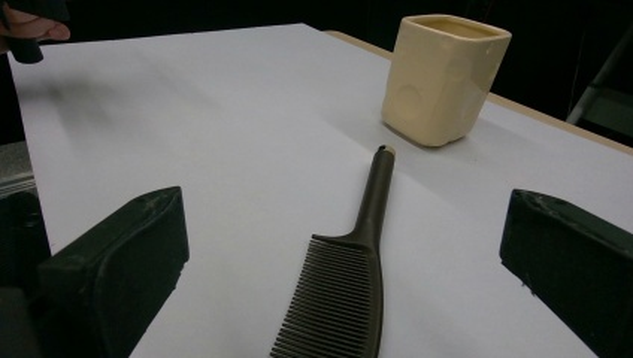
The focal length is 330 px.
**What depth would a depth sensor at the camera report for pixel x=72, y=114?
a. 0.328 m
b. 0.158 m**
a. 0.328 m

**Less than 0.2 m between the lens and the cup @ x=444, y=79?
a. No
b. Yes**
a. No

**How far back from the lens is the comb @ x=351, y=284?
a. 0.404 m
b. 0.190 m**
b. 0.190 m

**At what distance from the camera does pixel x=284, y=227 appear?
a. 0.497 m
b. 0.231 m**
b. 0.231 m

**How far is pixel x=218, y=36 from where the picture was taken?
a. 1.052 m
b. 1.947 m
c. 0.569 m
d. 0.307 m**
c. 0.569 m

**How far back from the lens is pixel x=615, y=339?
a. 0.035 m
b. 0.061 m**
b. 0.061 m

